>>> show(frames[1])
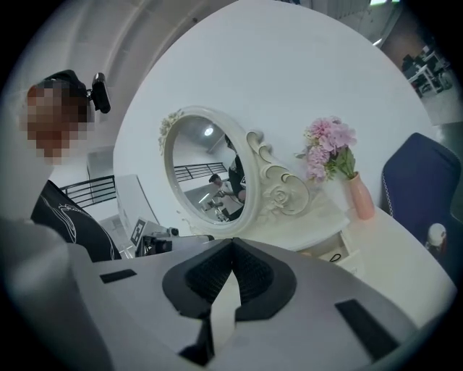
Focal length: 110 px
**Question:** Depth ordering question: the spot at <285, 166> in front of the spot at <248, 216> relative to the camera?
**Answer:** Yes.

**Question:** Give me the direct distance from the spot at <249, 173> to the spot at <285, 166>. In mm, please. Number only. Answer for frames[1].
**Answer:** 117

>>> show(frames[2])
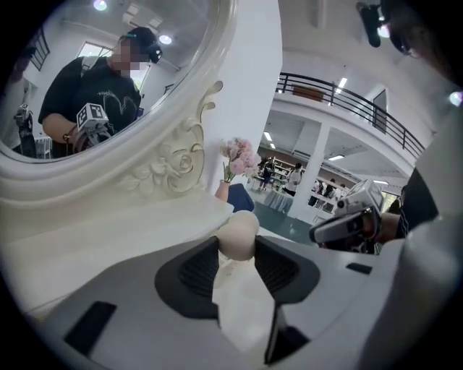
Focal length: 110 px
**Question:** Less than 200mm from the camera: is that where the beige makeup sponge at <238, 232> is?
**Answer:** Yes.

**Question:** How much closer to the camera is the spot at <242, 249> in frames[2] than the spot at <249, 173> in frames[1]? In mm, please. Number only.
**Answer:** 271

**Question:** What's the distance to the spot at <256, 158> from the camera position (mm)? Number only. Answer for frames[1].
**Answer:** 348

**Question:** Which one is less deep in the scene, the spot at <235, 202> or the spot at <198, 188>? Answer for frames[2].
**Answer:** spot at <198, 188>

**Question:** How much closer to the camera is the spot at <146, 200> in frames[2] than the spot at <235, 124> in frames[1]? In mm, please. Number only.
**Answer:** 186

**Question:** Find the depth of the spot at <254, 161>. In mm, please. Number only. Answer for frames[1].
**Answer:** 349

